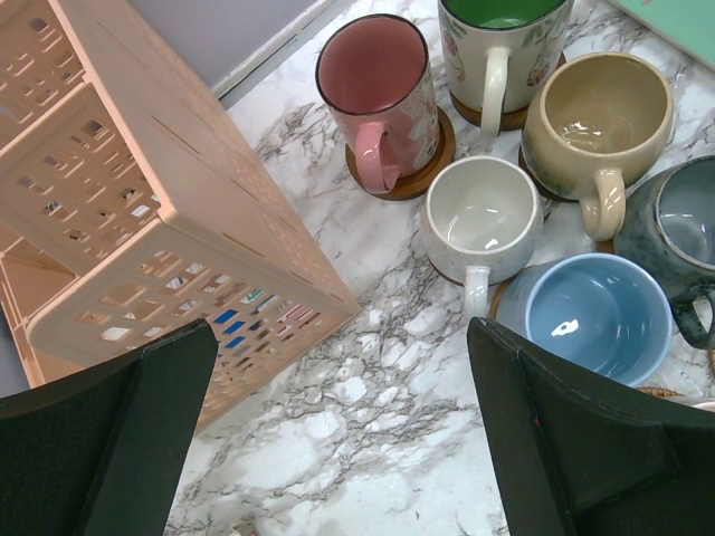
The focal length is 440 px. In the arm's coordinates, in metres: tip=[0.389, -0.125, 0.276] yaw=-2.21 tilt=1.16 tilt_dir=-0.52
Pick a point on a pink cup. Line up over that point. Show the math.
Pink cup: pixel (373, 73)
Where the gripper would land: (425, 370)
Offset right in the image ≈ -0.021 m
Offset up in the image ≈ 0.235 m
Image right, in the arm's axes = (cos(yaw), sin(yaw)) = (cos(-2.21), sin(-2.21)) = (-0.597, -0.803)
Image up, in the arm's axes = (-sin(yaw), cos(yaw)) = (0.803, -0.597)
Move = offset right × image right + offset up × image up = -0.021 × (-0.597, -0.803) + 0.235 × (0.803, -0.597) = (0.201, -0.123) m
New position = tip + move = (0.389, -0.125) + (0.201, -0.123) = (0.590, -0.248) m
Distance to move = √(0.201² + (-0.123)²) = 0.236 m
Lined up before moving (within 0.02 m)? 0.236 ≥ 0.02, so no
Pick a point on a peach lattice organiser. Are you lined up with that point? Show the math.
Peach lattice organiser: pixel (115, 150)
Where the gripper would land: (425, 370)
Offset right in the image ≈ -0.124 m
Offset up in the image ≈ 0.097 m
Image right, in the arm's axes = (cos(yaw), sin(yaw)) = (cos(-2.21), sin(-2.21)) = (-0.597, -0.803)
Image up, in the arm's axes = (-sin(yaw), cos(yaw)) = (0.803, -0.597)
Move = offset right × image right + offset up × image up = -0.124 × (-0.597, -0.803) + 0.097 × (0.803, -0.597) = (0.152, 0.042) m
New position = tip + move = (0.389, -0.125) + (0.152, 0.042) = (0.541, -0.083) m
Distance to move = √(0.152² + 0.042²) = 0.158 m
Lined up (within 0.02 m)? 0.158 ≥ 0.02, so no
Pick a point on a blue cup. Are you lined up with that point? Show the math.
Blue cup: pixel (594, 309)
Where the gripper would land: (425, 370)
Offset right in the image ≈ 0.142 m
Offset up in the image ≈ 0.044 m
Image right, in the arm's axes = (cos(yaw), sin(yaw)) = (cos(-2.21), sin(-2.21)) = (-0.597, -0.803)
Image up, in the arm's axes = (-sin(yaw), cos(yaw)) = (0.803, -0.597)
Move = offset right × image right + offset up × image up = 0.142 × (-0.597, -0.803) + 0.044 × (0.803, -0.597) = (-0.049, -0.140) m
New position = tip + move = (0.389, -0.125) + (-0.049, -0.140) = (0.340, -0.265) m
Distance to move = √((-0.049)² + (-0.140)²) = 0.148 m
Lined up (within 0.02 m)? 0.148 ≥ 0.02, so no
